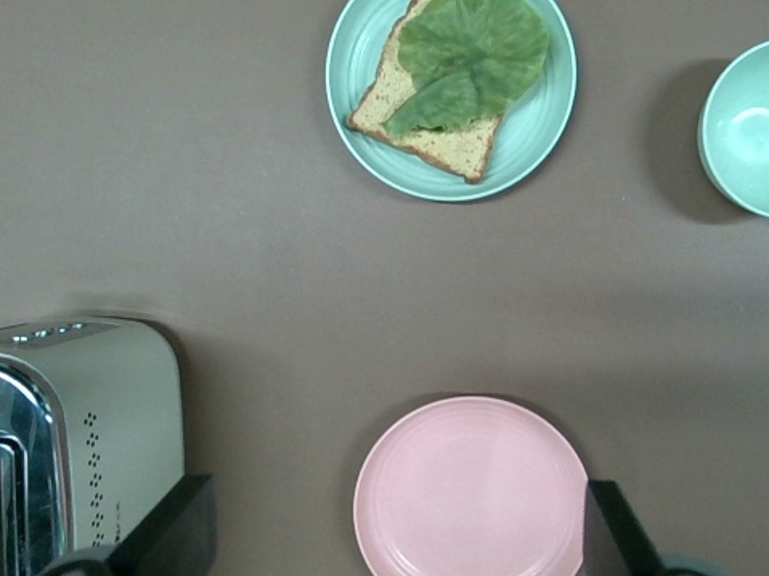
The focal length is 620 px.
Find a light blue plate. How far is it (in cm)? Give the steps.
Location: (535, 122)
Edge pixels: (326, 74), (575, 74)
Apparent size = 575 - 326 = 249 px
Physical size ≈ 19.9 cm
Depth = focal length * physical size / apparent size = 620 * 19.9 / 249 = 49.6 cm
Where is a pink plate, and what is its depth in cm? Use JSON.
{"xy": [471, 488], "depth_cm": 53.7}
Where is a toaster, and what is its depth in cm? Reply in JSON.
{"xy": [53, 422], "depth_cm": 36.4}
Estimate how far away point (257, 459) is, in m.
0.54
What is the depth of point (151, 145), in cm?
52.7
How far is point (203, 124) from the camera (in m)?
0.52
